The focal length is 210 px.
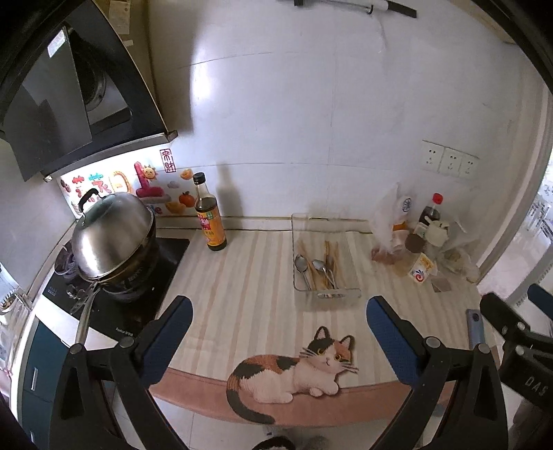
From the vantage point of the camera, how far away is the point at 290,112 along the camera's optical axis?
447mm

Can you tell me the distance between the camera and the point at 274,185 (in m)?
0.597

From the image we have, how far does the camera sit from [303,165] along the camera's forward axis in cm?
54.7

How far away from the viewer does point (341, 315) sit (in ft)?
1.539

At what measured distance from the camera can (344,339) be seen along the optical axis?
42.3 cm

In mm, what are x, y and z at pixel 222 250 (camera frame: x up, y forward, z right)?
(-49, 635, -170)

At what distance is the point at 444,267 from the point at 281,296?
51.8 cm

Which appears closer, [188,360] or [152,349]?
[152,349]

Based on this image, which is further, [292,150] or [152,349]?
[292,150]

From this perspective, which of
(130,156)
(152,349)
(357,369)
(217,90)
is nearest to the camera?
(152,349)

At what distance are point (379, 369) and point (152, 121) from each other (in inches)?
29.82

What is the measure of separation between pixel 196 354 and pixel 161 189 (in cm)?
52.1

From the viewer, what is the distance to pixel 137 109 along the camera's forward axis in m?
0.340

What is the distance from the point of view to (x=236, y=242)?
2.160 feet

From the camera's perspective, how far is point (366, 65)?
33.9 cm

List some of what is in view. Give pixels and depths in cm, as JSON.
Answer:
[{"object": "striped mat", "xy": [249, 277], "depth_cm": 56.2}]

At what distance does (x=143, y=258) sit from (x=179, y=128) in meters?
0.356

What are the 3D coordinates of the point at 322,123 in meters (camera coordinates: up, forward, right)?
(0.272, 0.459, 0.109)
